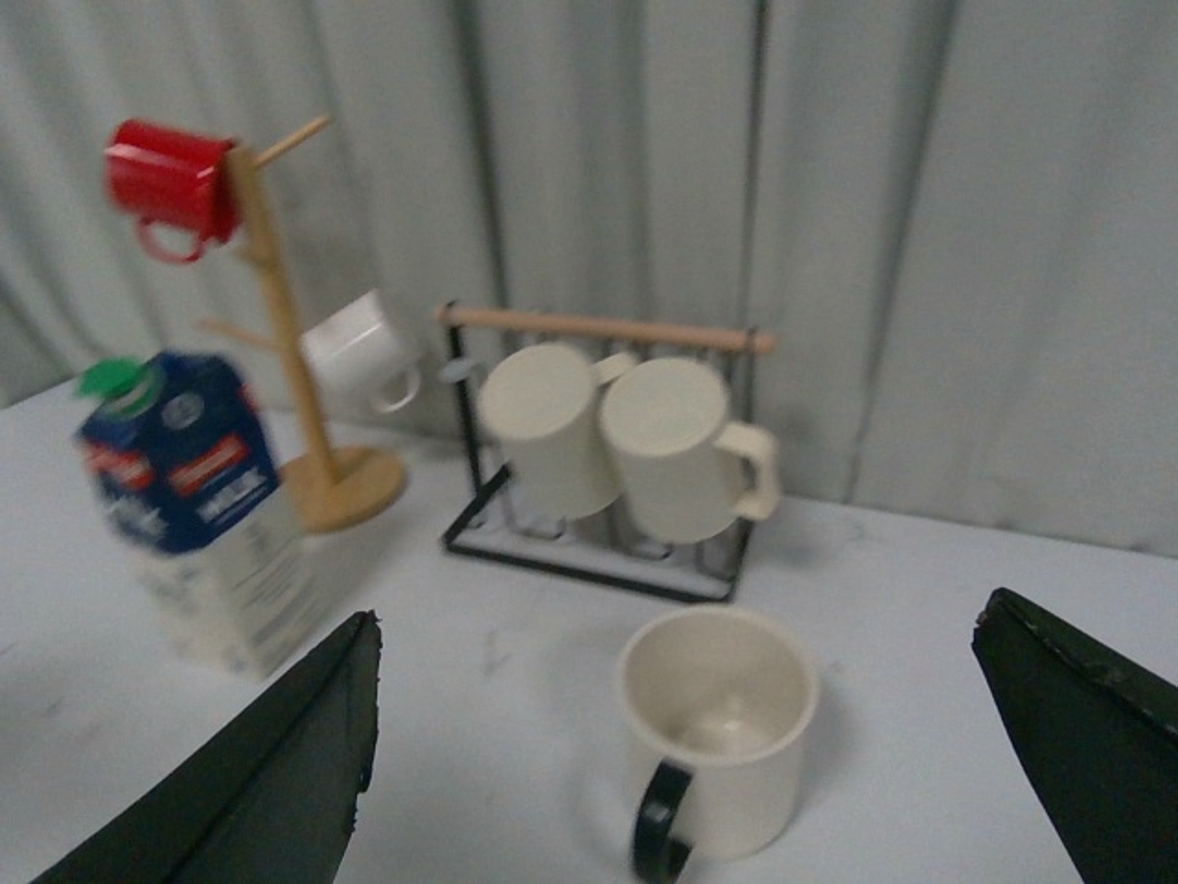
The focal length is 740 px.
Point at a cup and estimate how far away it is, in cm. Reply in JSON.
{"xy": [718, 686], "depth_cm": 41.0}
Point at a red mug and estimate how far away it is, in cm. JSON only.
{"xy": [166, 174], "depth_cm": 47.0}
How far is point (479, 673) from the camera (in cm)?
46.7
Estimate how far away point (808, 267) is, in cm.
48.1
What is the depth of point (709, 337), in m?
0.47
